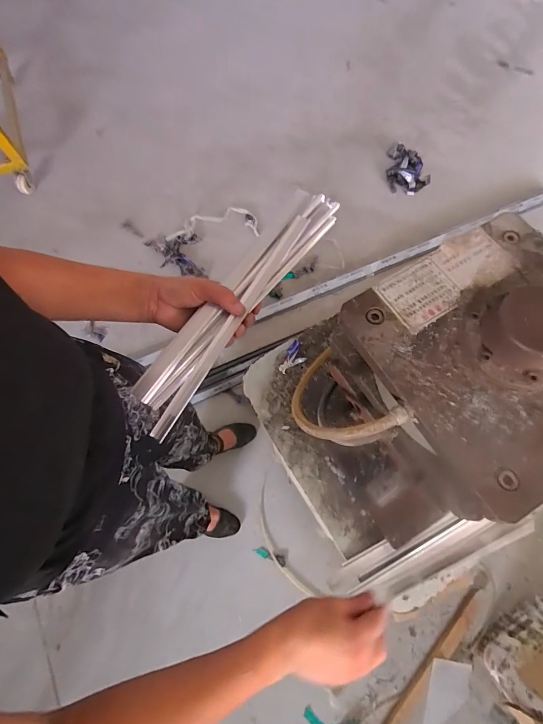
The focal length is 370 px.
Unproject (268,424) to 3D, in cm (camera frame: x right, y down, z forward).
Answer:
(-0.5, 10.0, 58.3)

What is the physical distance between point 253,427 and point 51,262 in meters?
1.10

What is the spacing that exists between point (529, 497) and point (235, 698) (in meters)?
0.31

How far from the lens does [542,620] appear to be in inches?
43.48

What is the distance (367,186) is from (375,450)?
1.85 meters

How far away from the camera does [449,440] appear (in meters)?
0.30

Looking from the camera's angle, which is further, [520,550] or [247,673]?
[520,550]

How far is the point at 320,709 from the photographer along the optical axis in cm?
111.7

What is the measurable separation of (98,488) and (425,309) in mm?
420

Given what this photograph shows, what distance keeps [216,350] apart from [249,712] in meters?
1.26

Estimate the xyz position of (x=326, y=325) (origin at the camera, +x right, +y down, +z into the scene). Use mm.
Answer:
(97, -65, 643)

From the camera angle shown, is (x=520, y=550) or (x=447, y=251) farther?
(x=520, y=550)

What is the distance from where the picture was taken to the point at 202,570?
1.31 m

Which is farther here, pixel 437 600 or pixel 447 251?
pixel 437 600

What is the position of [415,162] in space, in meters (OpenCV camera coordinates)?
(0.732, -1.016, 1.867)

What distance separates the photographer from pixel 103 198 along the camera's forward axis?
2.17 metres

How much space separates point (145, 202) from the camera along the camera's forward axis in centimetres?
213.9

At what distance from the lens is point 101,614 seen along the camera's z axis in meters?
1.26

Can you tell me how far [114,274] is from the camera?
444 mm

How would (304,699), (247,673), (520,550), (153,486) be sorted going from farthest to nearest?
(520,550), (304,699), (153,486), (247,673)

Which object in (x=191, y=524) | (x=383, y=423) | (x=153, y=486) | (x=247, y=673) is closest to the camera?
(x=383, y=423)

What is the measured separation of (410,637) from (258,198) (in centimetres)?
211.1

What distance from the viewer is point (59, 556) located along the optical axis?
1.369ft
